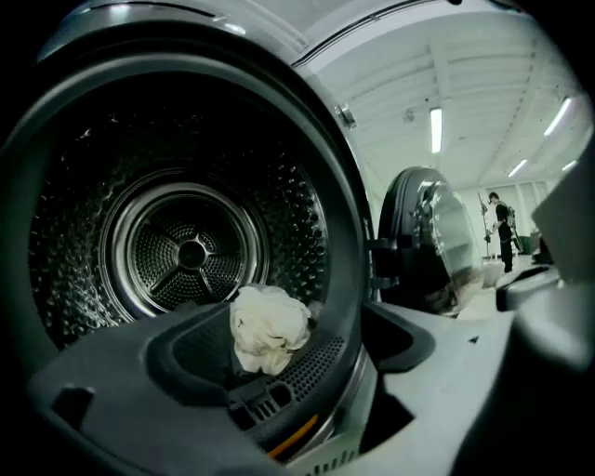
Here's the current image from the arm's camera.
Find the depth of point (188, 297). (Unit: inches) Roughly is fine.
Around 15in.
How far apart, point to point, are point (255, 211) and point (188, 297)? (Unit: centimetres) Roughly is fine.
About 40cm, straight-line.
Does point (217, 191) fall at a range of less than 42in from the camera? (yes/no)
yes
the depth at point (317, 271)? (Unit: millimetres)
It's 394mm away.
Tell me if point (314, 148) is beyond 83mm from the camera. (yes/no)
yes
